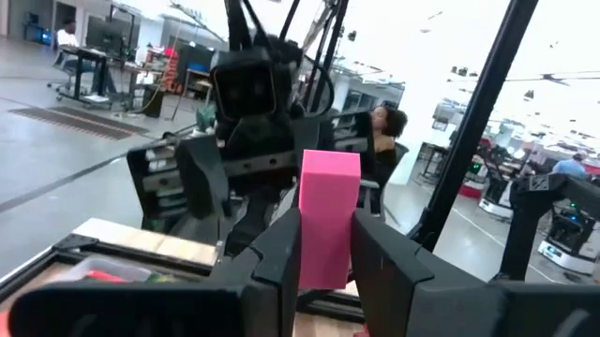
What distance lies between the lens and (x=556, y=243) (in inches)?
170.95

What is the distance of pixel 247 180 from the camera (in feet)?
0.776

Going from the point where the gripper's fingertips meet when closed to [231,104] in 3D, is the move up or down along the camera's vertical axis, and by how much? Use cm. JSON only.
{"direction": "up", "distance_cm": 6.4}

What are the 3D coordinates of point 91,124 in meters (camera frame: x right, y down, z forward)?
(-3.246, -0.726, 4.638)

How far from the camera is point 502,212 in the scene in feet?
17.961

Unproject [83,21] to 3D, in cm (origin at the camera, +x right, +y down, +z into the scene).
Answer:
(-368.2, -252.2, 507.0)

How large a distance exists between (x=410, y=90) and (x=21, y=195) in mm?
5196

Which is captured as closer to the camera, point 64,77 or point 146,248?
point 146,248

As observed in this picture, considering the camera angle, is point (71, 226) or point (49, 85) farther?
point (49, 85)

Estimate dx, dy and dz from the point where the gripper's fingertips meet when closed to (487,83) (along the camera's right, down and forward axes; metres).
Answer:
(0.338, -0.183, 0.457)

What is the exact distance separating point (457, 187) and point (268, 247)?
2.064ft

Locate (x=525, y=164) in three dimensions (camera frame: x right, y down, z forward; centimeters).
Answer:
(366.4, -11.0, 492.4)

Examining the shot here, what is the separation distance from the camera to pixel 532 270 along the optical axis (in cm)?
389.4

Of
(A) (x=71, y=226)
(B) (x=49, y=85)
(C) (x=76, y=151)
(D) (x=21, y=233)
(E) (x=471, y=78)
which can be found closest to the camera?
(D) (x=21, y=233)

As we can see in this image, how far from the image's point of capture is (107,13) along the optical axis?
196.14 inches

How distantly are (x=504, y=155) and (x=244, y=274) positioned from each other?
6.142m

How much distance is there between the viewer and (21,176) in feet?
8.776

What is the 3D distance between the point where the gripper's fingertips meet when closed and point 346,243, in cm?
1.0

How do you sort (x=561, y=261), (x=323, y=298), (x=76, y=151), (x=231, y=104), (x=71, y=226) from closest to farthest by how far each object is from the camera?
(x=231, y=104), (x=323, y=298), (x=71, y=226), (x=76, y=151), (x=561, y=261)

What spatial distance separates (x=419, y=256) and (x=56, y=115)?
5.927 m

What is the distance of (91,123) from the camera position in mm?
4688

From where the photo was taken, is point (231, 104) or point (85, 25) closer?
point (231, 104)

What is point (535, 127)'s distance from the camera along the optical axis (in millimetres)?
4804

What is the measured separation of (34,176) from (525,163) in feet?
21.216

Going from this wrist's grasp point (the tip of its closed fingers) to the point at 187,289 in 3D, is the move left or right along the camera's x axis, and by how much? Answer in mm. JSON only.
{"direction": "left", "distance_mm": 23}

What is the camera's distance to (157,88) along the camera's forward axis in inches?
208.98

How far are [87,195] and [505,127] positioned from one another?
592.6 centimetres
